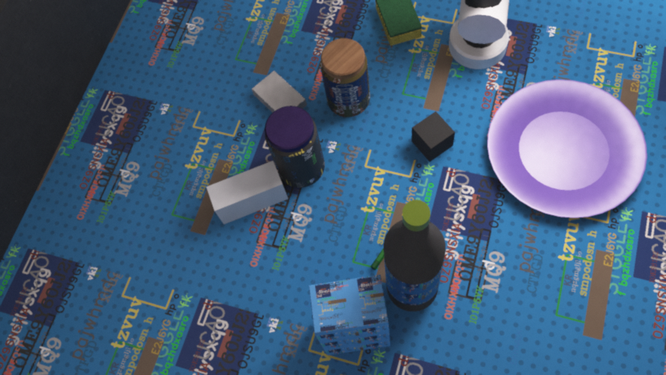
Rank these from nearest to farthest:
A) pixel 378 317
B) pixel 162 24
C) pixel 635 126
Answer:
pixel 378 317 < pixel 635 126 < pixel 162 24

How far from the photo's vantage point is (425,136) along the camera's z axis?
1037 millimetres

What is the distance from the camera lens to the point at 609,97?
1.07m

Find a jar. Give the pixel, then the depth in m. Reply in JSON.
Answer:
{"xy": [346, 77], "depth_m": 1.007}

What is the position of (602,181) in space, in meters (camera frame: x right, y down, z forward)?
(0.411, -0.010, 1.025)

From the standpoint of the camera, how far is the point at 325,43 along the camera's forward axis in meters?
1.18

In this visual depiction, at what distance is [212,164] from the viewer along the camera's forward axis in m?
1.11

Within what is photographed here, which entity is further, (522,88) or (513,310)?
(522,88)

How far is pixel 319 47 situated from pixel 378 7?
0.407ft

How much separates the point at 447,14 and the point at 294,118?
39.2 cm

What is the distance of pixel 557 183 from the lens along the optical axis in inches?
40.66

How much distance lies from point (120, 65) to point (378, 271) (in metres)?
0.60

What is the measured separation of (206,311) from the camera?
3.310 ft

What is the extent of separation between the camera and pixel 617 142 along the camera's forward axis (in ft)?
3.43

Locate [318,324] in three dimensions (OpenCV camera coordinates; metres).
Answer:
(-0.018, 0.167, 0.823)

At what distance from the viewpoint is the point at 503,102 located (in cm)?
110.2

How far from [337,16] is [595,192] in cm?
53.1

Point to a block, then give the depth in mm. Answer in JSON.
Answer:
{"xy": [247, 193], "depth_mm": 1015}

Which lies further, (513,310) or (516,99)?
(516,99)

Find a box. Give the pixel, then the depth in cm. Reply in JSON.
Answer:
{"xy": [350, 315], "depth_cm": 82.4}
